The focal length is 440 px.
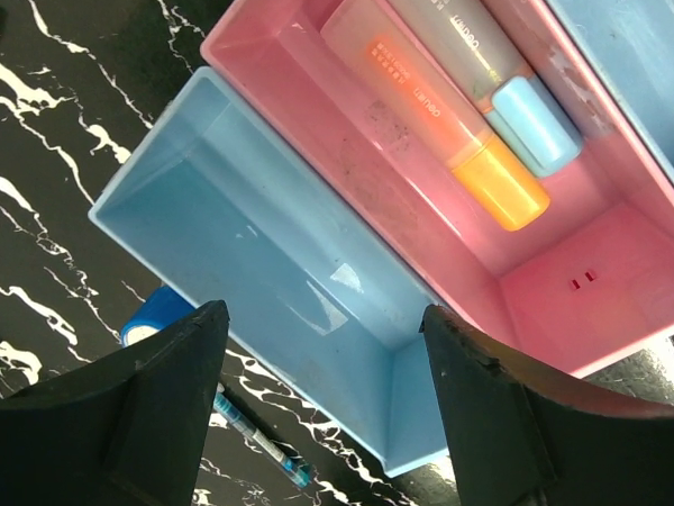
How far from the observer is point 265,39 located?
0.551 ft

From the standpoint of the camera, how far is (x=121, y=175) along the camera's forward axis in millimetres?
143

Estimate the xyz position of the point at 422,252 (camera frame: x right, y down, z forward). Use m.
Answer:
(0.031, 0.000, 0.160)

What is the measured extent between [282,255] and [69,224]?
124 mm

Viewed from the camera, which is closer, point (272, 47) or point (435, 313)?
point (435, 313)

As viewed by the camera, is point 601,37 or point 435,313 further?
point 601,37

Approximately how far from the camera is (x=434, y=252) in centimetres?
17.2

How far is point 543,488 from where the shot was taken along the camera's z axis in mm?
69

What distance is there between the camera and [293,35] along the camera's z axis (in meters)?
0.18

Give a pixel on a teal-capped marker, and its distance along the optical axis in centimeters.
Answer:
(499, 74), 16.5 centimeters

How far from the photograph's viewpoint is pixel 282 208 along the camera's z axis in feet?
0.72

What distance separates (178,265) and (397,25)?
0.408 feet

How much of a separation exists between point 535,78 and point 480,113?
0.076 feet

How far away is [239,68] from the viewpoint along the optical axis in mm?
133

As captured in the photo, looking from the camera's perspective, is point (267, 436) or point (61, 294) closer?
point (61, 294)

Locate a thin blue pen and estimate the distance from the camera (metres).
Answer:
(257, 439), 0.296 metres

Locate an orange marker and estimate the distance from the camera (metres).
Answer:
(431,108), 0.173 metres

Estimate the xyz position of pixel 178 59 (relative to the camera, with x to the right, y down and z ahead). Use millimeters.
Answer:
(-71, -87, 194)

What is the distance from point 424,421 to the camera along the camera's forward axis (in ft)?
0.66

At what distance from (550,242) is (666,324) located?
74 millimetres
